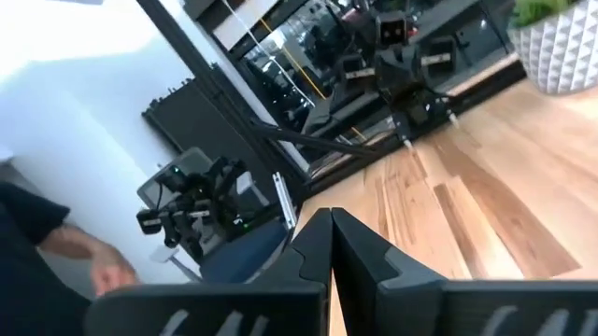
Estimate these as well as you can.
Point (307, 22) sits 3.351 m from the camera.
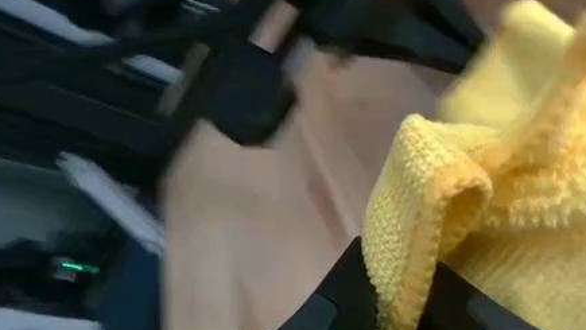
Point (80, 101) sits 0.526 m from the camera.
